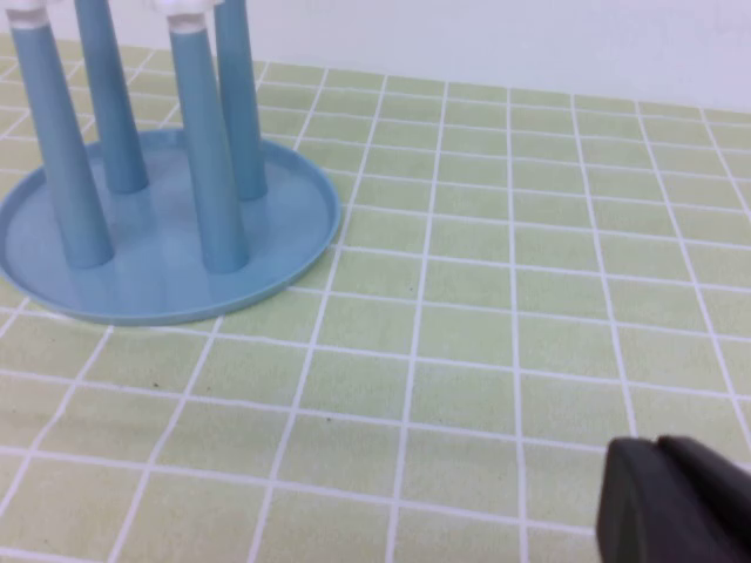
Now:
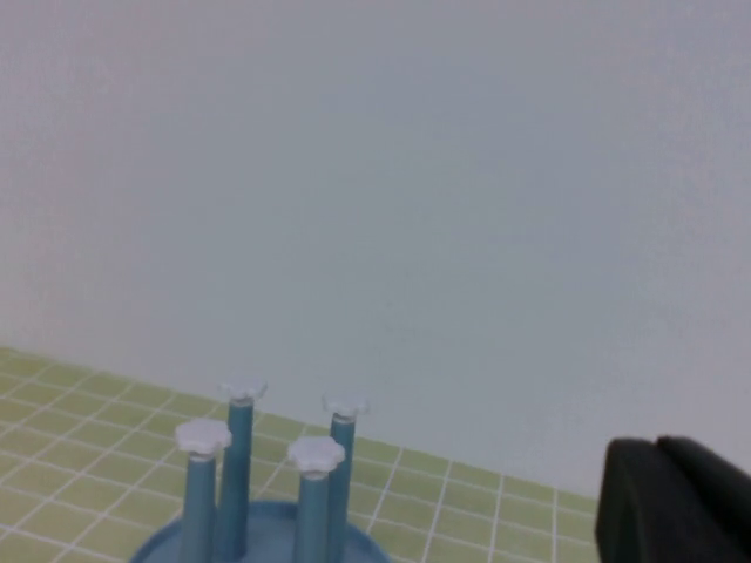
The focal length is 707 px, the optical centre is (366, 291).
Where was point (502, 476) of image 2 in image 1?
[446, 84]
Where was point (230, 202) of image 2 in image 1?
out of view
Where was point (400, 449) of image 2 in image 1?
[325, 71]
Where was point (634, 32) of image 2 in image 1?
out of view
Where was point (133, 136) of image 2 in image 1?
out of view
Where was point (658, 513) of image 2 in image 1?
on the gripper
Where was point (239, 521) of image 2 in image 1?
[129, 143]
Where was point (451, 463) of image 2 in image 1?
[386, 78]
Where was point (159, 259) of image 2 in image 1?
out of view
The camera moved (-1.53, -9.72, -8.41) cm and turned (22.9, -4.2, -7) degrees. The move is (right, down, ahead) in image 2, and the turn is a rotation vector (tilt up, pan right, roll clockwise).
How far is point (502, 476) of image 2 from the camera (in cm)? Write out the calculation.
Match in image 1: (446, 84)
Lens distortion: small
Without the rotation = (446, 84) rotated by (-22.9, 4.2, 7) degrees = (503, 386)
Parallax in y = 386 - 476 = -90 px
Pixels from centre = 386 - 291 = 95 px
Depth = (focal length * move down - pixels from centre * move ahead) / parallax = (707 * (-9.72) - 95 * (-8.41)) / (-90) = (-6872.04 - (-798.95)) / (-90) = -6073.09 / (-90) = 67.5 cm
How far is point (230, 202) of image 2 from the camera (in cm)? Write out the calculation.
Match in image 1: out of view, so can't triangulate
Depth by eye ≈ 68.2 cm
